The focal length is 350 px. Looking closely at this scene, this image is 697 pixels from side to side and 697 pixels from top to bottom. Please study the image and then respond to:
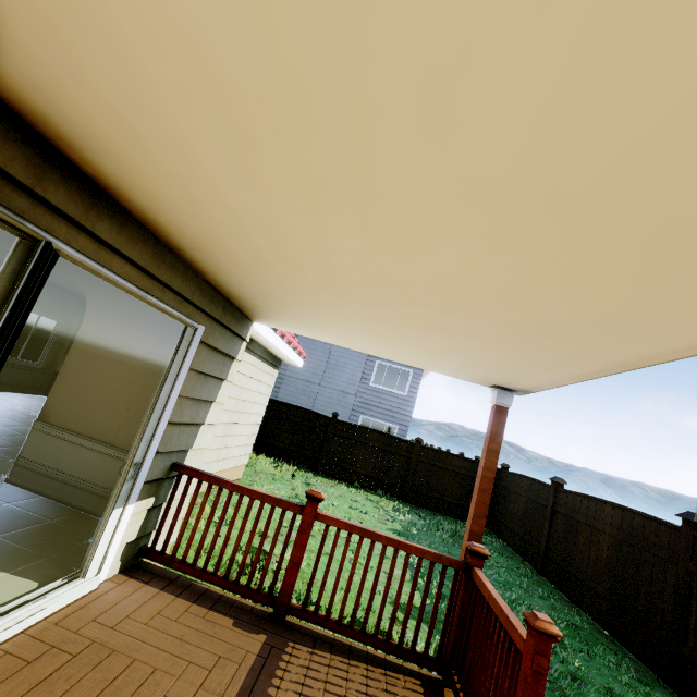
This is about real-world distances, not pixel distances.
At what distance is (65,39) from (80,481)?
4201 millimetres

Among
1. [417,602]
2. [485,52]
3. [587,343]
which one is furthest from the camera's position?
[417,602]

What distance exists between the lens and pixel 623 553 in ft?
19.4

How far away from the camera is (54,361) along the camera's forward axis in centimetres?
942

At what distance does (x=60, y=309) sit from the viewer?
918 cm

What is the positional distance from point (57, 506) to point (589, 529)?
869 cm

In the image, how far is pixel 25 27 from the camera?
982mm

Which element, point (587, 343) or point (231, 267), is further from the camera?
point (231, 267)

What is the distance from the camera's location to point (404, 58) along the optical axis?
762 mm

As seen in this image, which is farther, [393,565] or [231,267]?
[393,565]

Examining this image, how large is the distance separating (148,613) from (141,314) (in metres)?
3.06

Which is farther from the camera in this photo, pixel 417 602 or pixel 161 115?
pixel 417 602

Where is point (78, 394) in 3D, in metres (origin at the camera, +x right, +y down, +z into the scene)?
(-3.11, 0.53, 4.02)

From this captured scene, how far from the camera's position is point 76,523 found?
11.3ft

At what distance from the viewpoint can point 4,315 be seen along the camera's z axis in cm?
158

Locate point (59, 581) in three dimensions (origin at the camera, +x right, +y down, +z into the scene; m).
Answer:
(-2.05, 1.65, 2.47)

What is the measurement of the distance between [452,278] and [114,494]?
9.30 ft

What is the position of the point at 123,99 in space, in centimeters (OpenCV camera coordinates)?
(-74, -82, 115)

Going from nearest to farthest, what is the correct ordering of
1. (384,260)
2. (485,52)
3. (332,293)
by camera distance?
(485,52) → (384,260) → (332,293)

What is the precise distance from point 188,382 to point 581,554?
26.7 ft

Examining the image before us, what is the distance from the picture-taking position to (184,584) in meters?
2.98

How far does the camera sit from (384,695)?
2.42m

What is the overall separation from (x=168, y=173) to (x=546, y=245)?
1550 mm
